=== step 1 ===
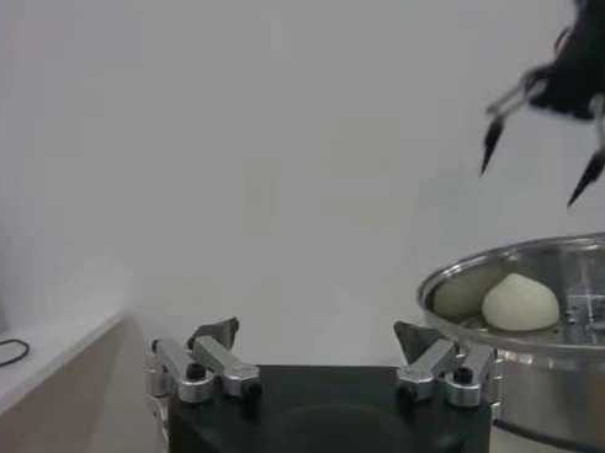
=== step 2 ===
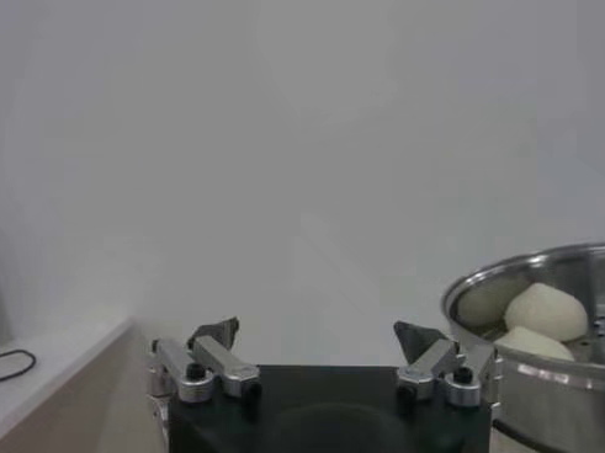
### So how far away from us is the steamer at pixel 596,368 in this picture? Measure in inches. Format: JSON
{"estimate_in": 9.4}

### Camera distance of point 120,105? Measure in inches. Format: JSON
{"estimate_in": 26.4}

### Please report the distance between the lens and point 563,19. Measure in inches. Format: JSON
{"estimate_in": 26.0}

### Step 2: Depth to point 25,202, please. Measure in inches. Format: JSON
{"estimate_in": 27.0}

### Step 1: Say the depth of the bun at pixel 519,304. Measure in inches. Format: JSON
{"estimate_in": 17.5}

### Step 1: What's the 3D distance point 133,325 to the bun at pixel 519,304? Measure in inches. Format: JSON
{"estimate_in": 24.2}

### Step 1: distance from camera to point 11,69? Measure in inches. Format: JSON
{"estimate_in": 26.9}

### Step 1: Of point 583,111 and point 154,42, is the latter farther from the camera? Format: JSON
{"estimate": true}

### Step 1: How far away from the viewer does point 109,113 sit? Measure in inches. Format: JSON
{"estimate_in": 27.1}

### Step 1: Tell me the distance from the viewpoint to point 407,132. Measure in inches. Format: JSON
{"estimate_in": 27.2}

